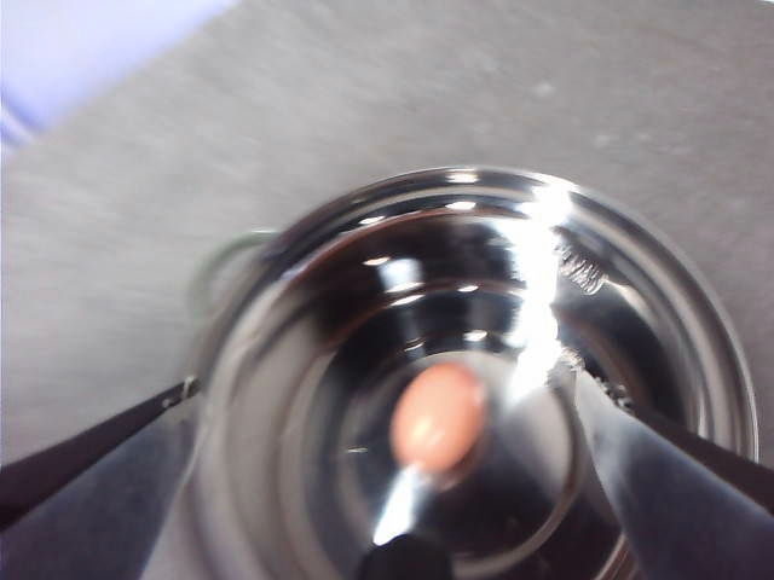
**Question:** The gripper needs to line up with the shiny pot at (x=679, y=278); what side-to-side move does that take? A rough figure will do. Tell me briefly.
**Answer:** Roughly 5 inches right.

**Question:** How much do I need to move up or down, in my own frame, to center the gripper on the pinkish egg at (x=439, y=418)? A rough figure will do. Tell me briefly.
**Answer:** 3 inches down in the wrist view.

**Question:** Which way should the end effector shift to line up with the pinkish egg at (x=439, y=418), left or right? Tell me briefly.
**Answer:** Pretty sure it's right.

**Question:** Tell me whether the jaws would still fall short of the shiny pot at (x=679, y=278) once pushed 8 inches along their axis. True or false?
**Answer:** false

